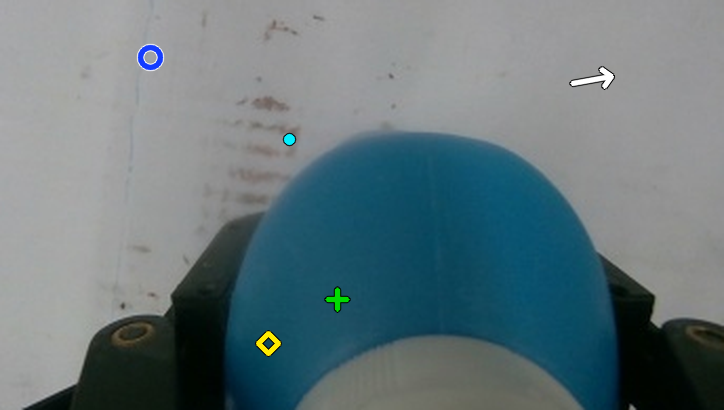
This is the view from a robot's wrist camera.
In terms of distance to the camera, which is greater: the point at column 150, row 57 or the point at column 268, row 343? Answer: It's the point at column 150, row 57.
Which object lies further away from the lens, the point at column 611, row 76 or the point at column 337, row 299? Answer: The more distant is the point at column 611, row 76.
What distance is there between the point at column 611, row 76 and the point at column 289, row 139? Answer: 14.6 cm
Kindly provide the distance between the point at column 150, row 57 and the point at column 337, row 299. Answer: 18.0 cm or so.
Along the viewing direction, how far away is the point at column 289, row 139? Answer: About 20.7 cm from the camera.
